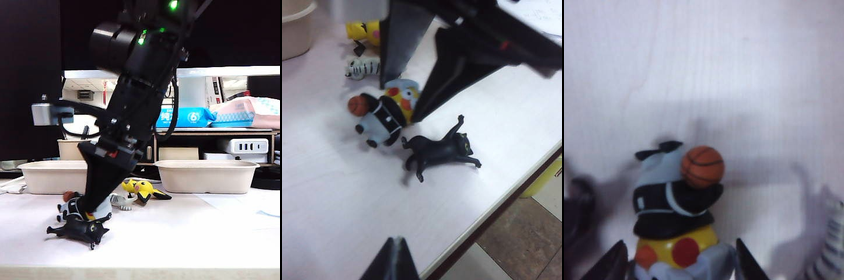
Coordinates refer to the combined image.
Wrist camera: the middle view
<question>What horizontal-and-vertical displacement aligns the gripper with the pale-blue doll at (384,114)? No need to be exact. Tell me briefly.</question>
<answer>Roughly 2 centimetres left and 0 centimetres up.</answer>
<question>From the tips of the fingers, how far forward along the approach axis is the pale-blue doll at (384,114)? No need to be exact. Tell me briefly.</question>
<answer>12 centimetres ahead.</answer>
